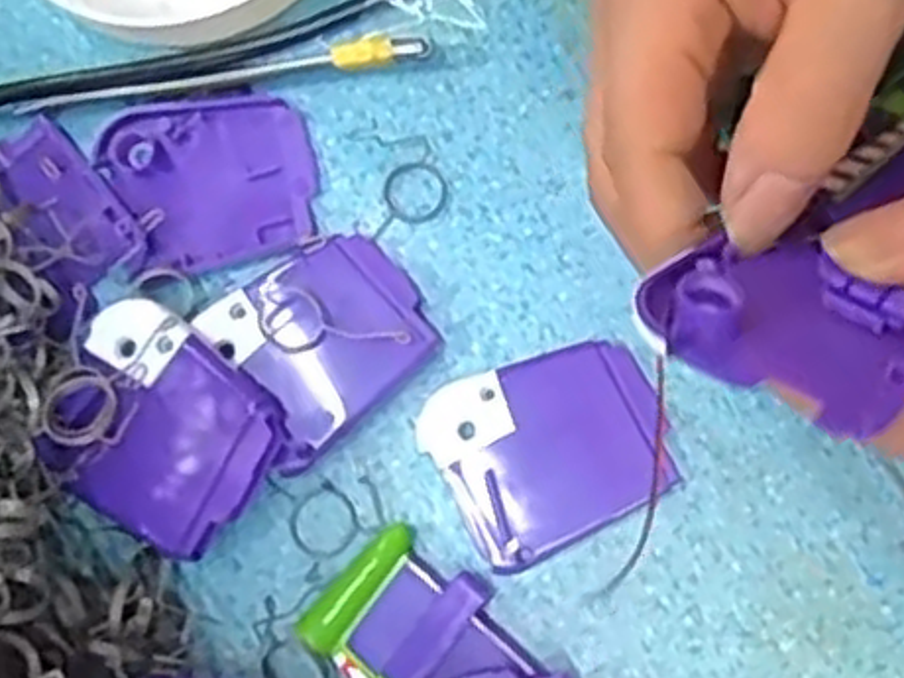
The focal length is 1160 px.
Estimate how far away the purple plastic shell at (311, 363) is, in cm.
32.6
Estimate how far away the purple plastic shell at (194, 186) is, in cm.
34.3
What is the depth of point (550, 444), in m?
0.316
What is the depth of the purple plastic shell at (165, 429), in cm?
30.5
